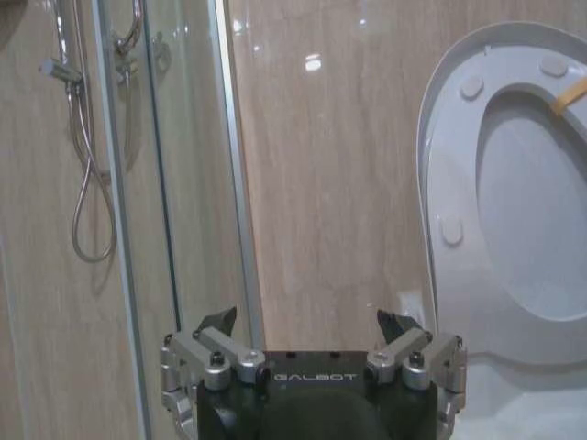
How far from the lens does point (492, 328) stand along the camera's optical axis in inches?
18.43

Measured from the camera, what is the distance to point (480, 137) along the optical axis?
1.787 feet

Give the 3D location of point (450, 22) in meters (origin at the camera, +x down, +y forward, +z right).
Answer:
(-0.435, 0.850, 0.445)

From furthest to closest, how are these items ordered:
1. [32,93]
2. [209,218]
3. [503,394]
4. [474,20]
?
[32,93] > [474,20] > [209,218] > [503,394]

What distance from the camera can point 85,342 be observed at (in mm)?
984

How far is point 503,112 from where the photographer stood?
1.796 ft

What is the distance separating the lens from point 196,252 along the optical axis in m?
0.622

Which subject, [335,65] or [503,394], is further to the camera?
[335,65]

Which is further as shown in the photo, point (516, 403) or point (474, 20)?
point (474, 20)

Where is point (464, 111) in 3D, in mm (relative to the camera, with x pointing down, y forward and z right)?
(-152, 535, 305)

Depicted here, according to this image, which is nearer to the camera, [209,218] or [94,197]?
[209,218]

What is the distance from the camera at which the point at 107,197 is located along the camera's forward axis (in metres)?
0.950

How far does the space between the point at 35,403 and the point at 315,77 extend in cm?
125.5

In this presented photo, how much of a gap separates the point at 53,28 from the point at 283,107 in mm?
811

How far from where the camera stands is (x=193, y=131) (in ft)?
2.209

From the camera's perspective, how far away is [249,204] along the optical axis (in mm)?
926

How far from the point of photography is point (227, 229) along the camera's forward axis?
0.811m

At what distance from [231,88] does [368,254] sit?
1.867 ft

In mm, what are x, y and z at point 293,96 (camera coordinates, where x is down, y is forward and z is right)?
(-291, 912, -13)

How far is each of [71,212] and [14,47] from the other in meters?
0.476

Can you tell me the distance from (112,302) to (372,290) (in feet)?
2.761

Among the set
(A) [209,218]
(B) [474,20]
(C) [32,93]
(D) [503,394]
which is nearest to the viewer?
(D) [503,394]

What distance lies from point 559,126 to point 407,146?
1.229ft
